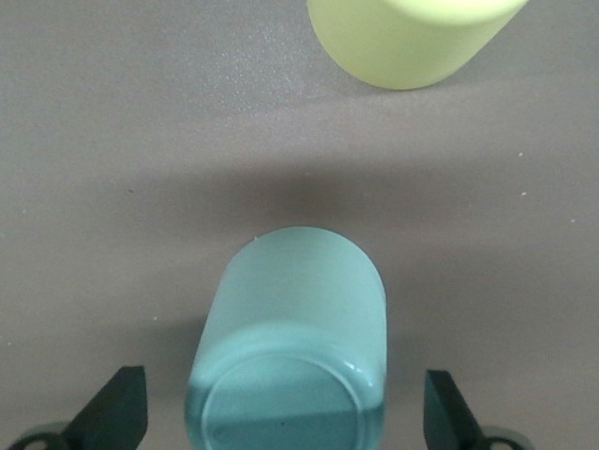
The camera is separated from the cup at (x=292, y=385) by 13.0 centimeters.
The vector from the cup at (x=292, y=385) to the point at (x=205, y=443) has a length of 3.0 centimeters.
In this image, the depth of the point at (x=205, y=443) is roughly 13.5 centimeters.
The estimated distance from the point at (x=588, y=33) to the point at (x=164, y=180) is 18.5 centimeters.
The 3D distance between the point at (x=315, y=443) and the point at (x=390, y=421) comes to 9.9 centimeters.
